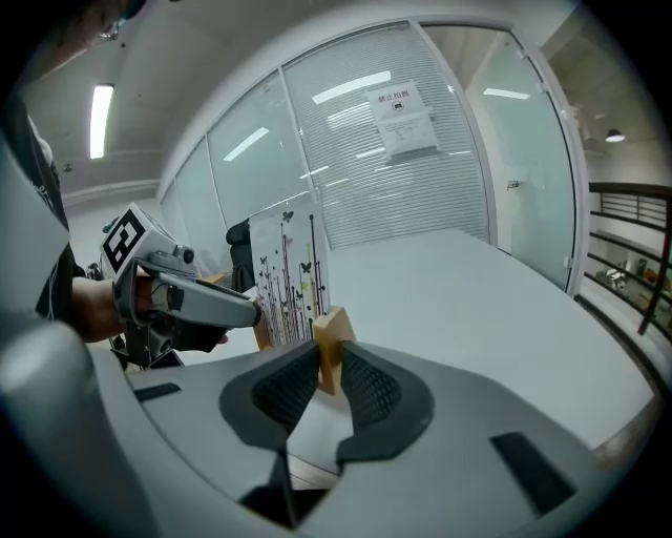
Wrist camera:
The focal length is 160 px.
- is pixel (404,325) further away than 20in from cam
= no
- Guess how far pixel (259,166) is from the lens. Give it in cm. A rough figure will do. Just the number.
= 114
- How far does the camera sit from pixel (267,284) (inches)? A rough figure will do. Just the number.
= 5
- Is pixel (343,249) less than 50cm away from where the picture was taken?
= no
